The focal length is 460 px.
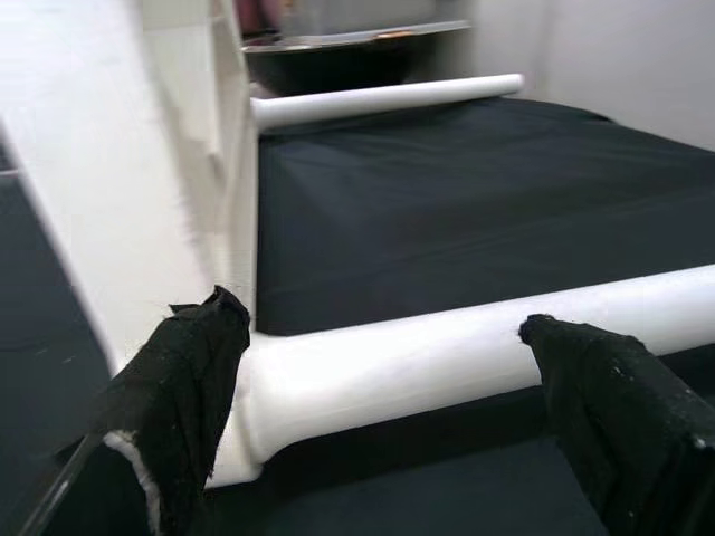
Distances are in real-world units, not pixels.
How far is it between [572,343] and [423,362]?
79 mm

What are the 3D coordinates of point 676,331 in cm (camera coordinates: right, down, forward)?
(12.2, 2.5, 17.6)

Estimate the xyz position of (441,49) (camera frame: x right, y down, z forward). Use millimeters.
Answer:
(150, -407, 854)

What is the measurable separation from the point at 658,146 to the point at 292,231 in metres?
0.38

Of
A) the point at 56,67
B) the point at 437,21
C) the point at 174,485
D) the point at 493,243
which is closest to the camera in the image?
the point at 174,485

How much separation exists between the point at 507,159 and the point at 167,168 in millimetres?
413

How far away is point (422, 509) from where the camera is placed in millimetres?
146

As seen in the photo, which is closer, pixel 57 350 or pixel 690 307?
pixel 690 307

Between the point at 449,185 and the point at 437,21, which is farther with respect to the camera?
the point at 437,21

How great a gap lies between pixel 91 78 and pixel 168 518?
0.09 meters

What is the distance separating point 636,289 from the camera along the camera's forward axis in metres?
0.18

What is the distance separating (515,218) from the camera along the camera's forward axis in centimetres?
34.5

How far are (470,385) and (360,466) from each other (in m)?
0.05

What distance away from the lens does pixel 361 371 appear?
0.16m

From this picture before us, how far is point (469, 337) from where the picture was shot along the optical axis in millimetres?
164

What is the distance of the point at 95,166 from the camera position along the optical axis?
0.344 feet

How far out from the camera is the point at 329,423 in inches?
6.03

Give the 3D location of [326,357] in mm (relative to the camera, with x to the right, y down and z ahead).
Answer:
(-12, 32, 158)

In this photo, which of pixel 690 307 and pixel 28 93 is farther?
pixel 690 307

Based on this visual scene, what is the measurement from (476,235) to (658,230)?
0.12m

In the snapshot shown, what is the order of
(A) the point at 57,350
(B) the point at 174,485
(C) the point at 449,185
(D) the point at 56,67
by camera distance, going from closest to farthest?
(B) the point at 174,485
(D) the point at 56,67
(A) the point at 57,350
(C) the point at 449,185

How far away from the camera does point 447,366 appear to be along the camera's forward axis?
159 millimetres

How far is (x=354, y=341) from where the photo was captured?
0.17 metres
